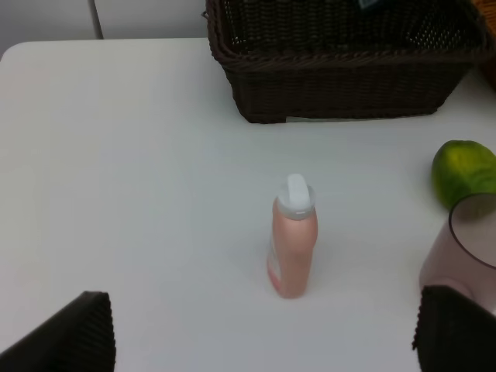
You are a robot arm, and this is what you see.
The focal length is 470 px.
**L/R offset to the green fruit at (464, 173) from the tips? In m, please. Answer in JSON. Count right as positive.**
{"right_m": 0.192}

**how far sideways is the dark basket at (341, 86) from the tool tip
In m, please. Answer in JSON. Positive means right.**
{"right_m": 0.091}

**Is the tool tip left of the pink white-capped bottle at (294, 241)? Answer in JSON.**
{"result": true}

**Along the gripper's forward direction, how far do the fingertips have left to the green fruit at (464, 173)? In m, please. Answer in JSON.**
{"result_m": 0.301}

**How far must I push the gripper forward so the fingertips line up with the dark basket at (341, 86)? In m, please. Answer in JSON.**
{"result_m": 0.387}

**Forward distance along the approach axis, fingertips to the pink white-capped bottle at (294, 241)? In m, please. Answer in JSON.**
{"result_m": 0.196}

